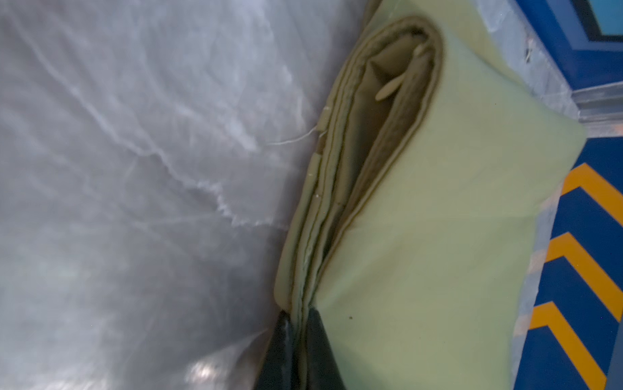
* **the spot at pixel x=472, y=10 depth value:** 14 cm
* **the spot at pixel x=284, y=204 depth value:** 10 cm
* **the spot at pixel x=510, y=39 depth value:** 17 cm
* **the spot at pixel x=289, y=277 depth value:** 9 cm
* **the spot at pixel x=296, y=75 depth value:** 9 cm
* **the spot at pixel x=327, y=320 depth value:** 9 cm
